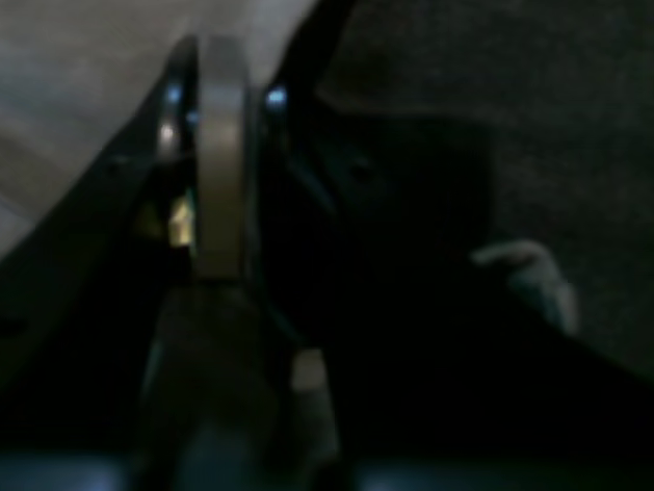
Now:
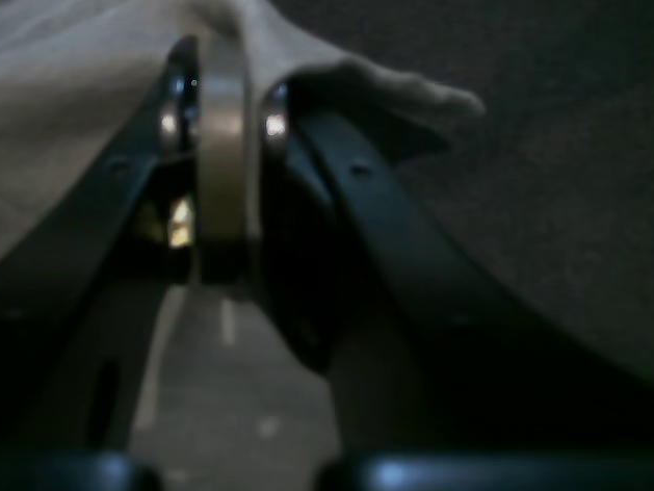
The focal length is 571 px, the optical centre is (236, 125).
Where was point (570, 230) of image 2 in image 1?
out of view
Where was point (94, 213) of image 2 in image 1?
on the gripper
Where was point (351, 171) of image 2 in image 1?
on the gripper
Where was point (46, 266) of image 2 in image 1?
on the gripper
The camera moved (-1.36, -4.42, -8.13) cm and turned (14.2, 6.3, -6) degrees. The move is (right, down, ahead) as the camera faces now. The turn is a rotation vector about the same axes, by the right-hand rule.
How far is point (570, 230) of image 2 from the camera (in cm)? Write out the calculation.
Match in image 1: out of view, so can't triangulate
Estimated depth ~ 19.6 cm
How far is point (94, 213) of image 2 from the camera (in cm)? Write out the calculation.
Match in image 1: it moves with the camera, so can't triangulate
Estimated depth ~ 7.4 cm
